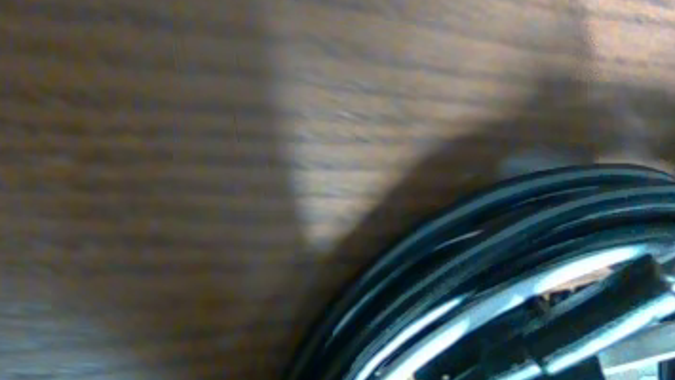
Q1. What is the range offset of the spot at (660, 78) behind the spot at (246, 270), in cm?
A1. 2.3

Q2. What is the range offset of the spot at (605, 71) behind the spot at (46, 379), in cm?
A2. 2.4

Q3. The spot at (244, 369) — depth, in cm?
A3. 8.8

